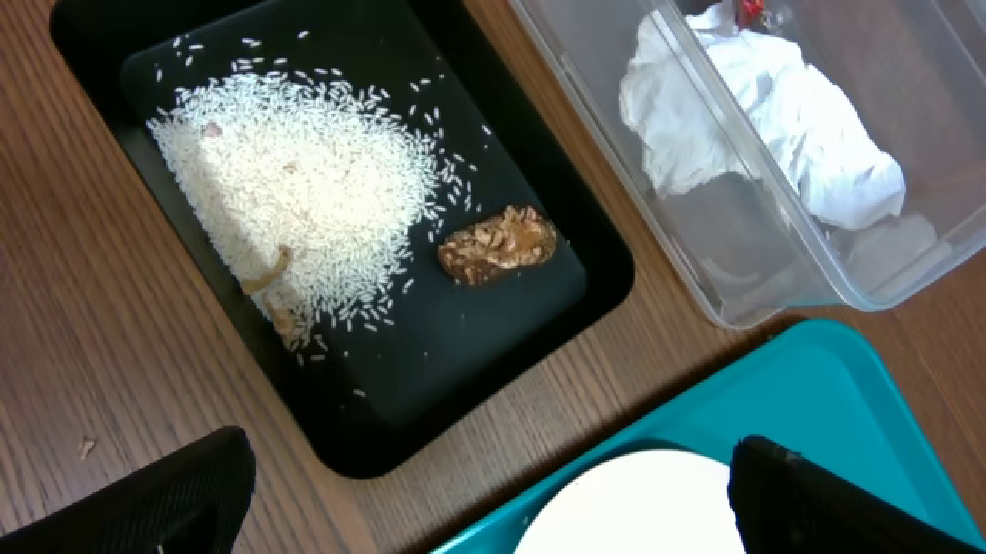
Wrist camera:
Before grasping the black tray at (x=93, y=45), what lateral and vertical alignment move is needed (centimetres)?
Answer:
20.5 to the left / 6.8 up
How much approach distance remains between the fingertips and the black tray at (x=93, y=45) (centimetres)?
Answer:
20.8
